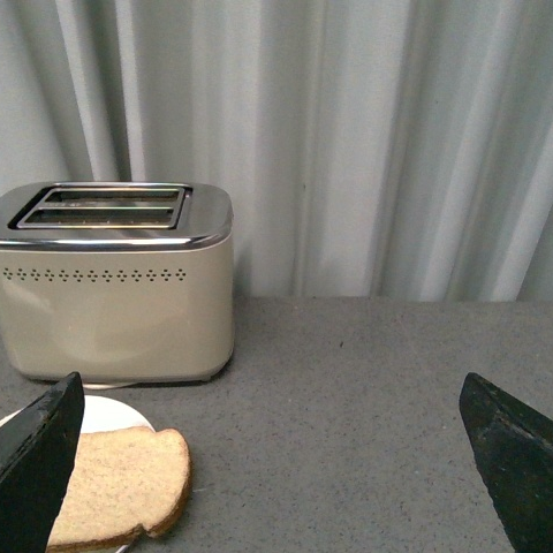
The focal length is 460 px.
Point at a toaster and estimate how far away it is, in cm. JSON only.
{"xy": [107, 275], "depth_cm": 42.1}
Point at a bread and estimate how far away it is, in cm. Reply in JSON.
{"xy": [130, 477], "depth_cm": 37.6}
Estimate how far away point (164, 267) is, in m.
0.418
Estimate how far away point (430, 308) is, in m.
0.642
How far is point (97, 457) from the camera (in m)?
0.401
